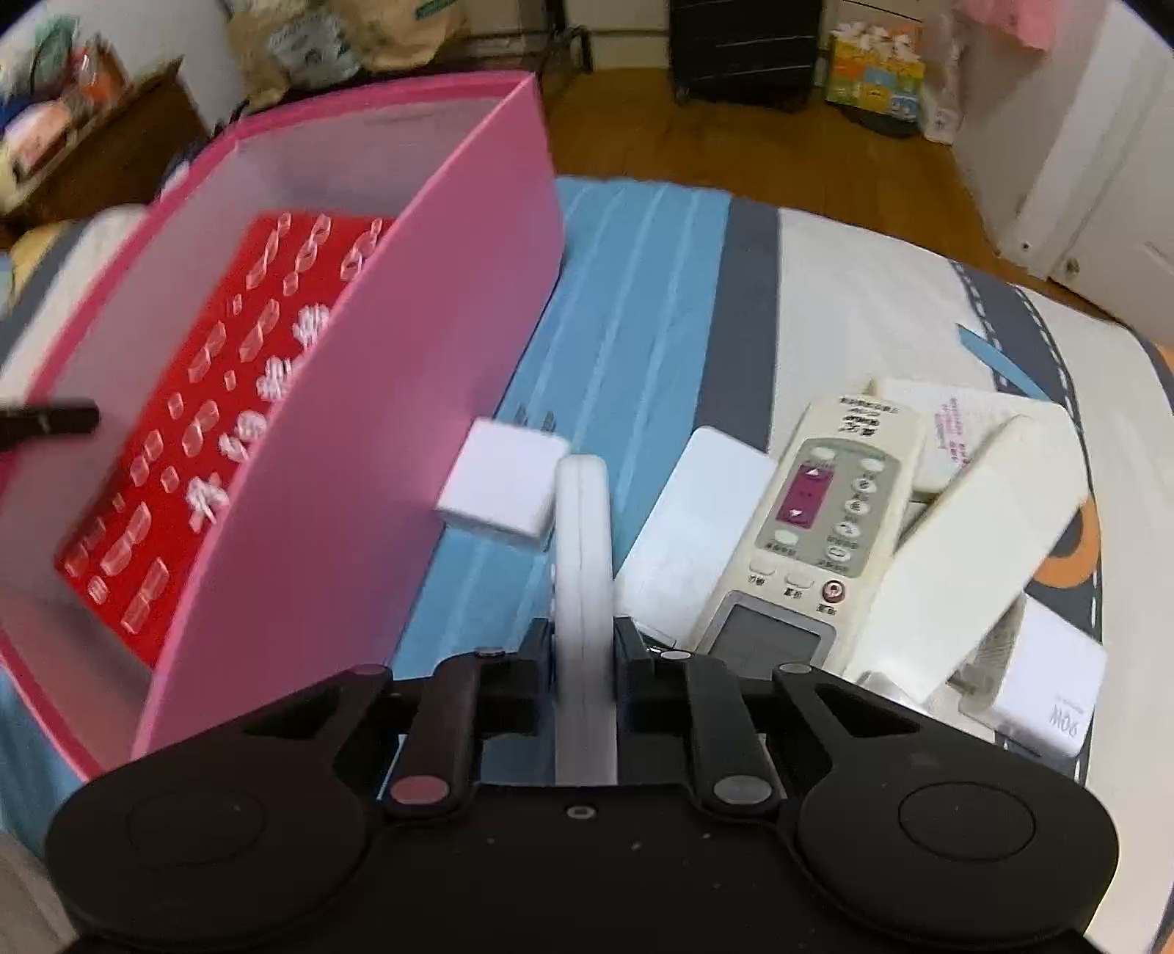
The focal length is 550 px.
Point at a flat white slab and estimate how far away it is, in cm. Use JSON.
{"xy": [698, 536], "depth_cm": 18.7}
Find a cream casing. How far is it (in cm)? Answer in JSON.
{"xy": [969, 558], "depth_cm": 16.9}
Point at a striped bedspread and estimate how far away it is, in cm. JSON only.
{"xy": [661, 294], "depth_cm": 24.7}
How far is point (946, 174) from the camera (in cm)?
92.6
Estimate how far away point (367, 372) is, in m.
0.146
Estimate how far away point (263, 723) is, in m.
0.068
